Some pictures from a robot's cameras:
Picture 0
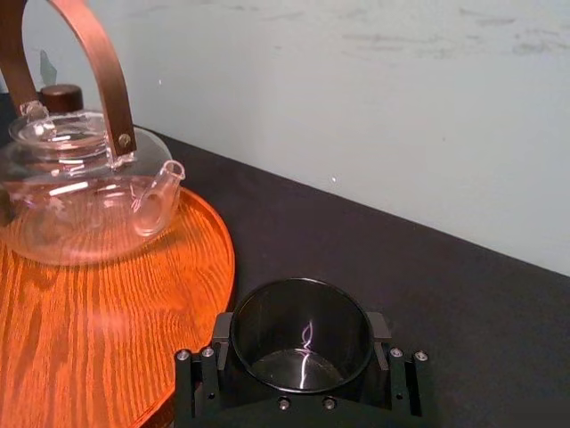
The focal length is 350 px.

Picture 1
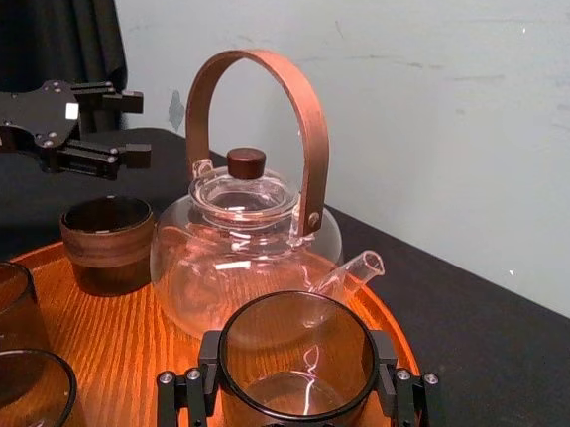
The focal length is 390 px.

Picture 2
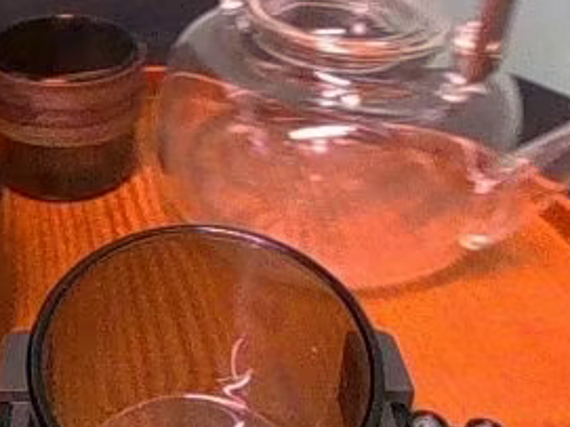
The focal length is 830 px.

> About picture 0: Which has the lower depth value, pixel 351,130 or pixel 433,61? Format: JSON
{"estimate": "pixel 433,61"}
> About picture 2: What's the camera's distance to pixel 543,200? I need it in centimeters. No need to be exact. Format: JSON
{"estimate_cm": 30}
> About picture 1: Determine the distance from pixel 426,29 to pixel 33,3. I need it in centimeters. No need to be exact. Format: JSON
{"estimate_cm": 86}
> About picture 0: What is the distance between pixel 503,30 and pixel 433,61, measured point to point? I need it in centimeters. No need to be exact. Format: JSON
{"estimate_cm": 5}
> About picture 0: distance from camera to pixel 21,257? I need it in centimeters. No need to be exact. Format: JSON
{"estimate_cm": 28}
